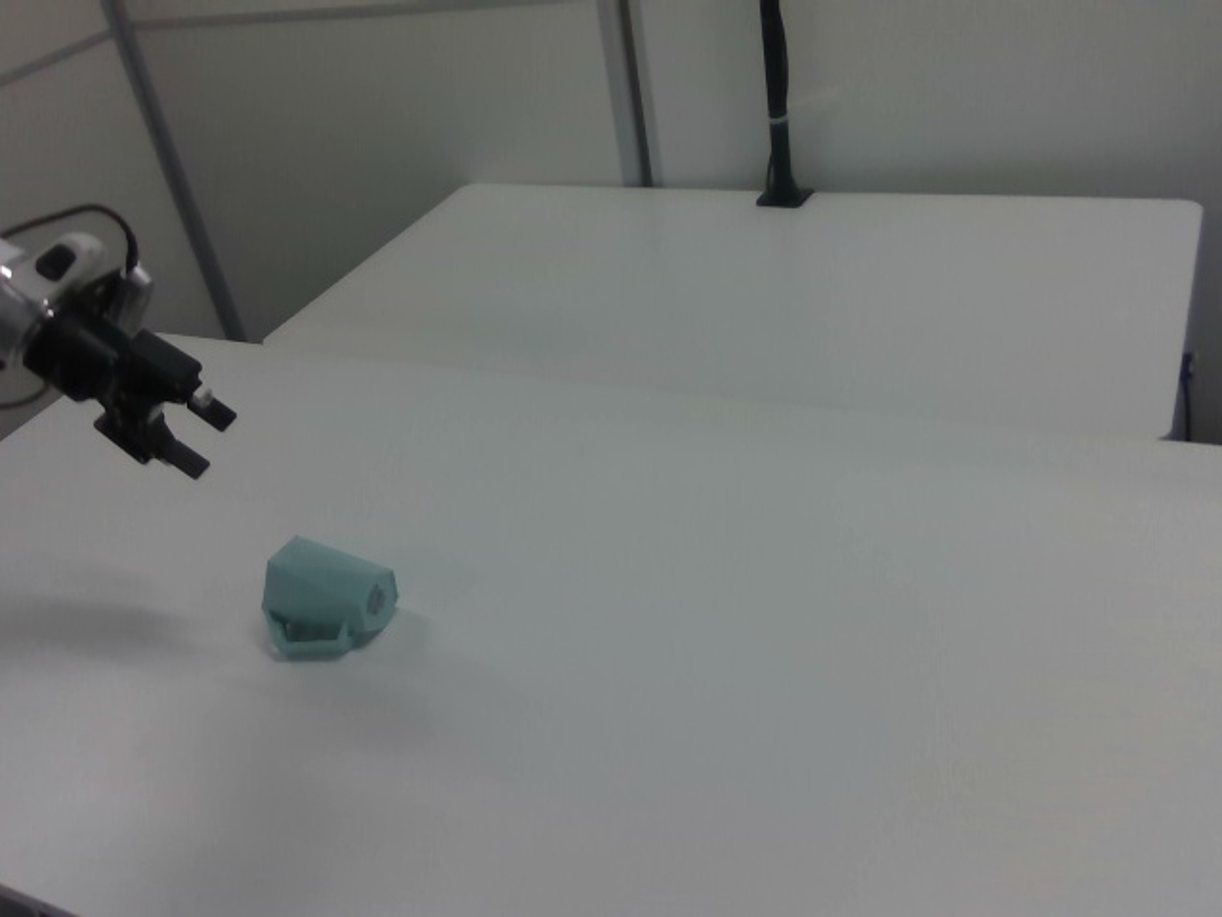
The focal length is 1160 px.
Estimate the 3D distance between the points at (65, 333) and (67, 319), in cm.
1.3
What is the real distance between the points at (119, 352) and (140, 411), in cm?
5.9
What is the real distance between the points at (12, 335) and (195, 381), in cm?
15.2
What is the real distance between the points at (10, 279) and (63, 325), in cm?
5.5
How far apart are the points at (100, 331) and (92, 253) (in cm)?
6.7
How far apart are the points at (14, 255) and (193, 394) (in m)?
0.193
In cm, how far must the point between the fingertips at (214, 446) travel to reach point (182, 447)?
5.1
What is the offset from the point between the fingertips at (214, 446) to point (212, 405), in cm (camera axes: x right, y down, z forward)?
1.4, -3.4, -4.6
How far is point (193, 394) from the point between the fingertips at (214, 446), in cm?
6.7
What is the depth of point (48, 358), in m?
0.987
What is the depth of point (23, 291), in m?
0.973
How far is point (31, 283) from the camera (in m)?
0.975
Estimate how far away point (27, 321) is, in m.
0.974
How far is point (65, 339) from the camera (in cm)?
98.6
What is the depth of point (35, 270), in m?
0.977
